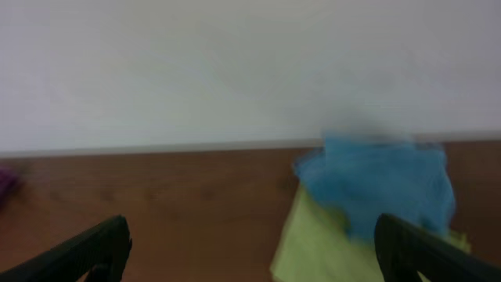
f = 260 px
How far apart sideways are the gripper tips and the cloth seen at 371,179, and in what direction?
17.0 centimeters to the right, roughly.
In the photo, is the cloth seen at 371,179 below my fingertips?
No.
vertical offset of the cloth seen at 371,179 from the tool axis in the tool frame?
You'd move 12.6 centimeters down.
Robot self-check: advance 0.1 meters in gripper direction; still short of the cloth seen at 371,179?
yes
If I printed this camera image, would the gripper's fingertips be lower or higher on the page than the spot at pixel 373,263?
The gripper's fingertips are higher in the camera image.
